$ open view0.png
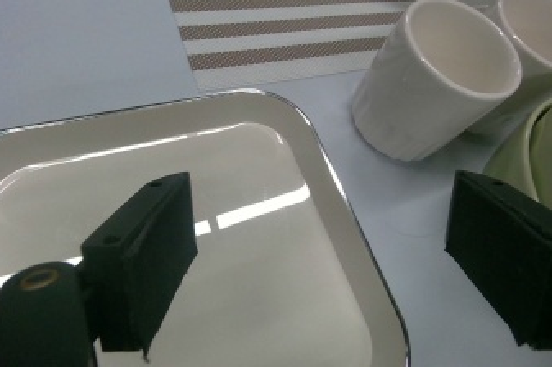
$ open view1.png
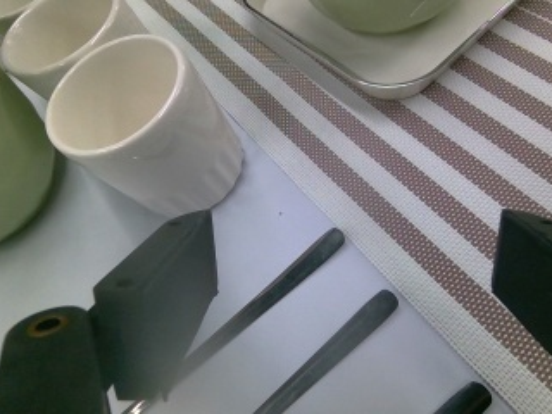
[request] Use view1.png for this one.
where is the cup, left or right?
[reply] left
